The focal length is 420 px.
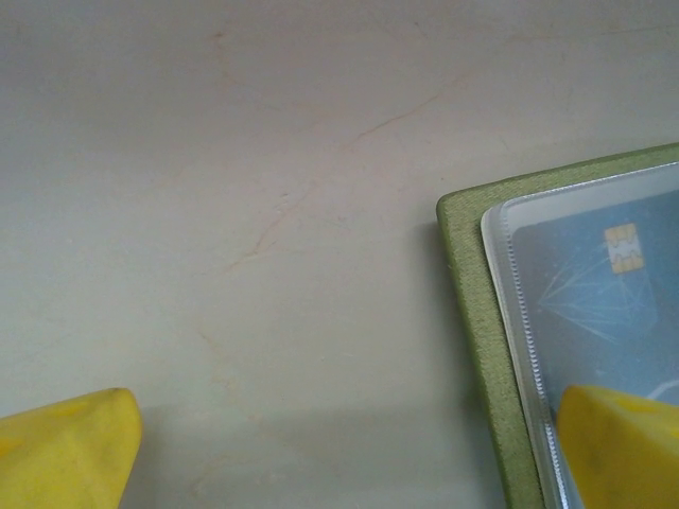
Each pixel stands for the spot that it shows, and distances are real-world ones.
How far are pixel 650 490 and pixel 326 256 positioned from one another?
0.077m

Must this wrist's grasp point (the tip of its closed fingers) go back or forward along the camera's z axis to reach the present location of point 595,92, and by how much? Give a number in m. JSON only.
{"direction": "forward", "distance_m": 0.017}

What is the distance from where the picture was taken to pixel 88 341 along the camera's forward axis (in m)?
0.104

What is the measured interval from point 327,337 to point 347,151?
0.048 m

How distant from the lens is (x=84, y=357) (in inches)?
4.09

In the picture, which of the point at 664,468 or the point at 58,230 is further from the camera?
the point at 58,230

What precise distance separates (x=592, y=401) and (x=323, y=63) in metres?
0.098

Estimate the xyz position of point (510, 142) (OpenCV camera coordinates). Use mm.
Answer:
(45, -29, 110)

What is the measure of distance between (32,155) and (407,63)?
0.098m

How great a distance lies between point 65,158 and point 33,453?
0.230 ft

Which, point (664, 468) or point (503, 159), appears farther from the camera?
point (503, 159)

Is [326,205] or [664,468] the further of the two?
[326,205]

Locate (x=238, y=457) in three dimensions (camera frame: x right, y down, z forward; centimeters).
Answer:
(-2.6, 5.2, 10.6)

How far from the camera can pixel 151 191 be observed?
10.5cm

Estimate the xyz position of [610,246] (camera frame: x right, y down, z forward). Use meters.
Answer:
(0.065, -0.002, 0.099)

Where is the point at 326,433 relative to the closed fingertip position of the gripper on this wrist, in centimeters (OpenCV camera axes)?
(-0.5, 1.1, 1.4)

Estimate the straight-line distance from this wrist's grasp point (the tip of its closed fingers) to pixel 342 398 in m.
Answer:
0.014

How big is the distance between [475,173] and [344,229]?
0.038 meters

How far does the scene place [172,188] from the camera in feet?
0.345

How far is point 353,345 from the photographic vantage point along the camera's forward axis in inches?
4.23

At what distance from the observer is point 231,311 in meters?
0.106

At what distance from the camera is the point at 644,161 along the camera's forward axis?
0.333 feet

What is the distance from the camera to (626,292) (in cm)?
9.9

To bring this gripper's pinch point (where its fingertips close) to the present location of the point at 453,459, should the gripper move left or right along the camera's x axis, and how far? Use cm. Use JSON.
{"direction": "right", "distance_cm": 2.8}

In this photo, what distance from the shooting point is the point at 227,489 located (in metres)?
0.106
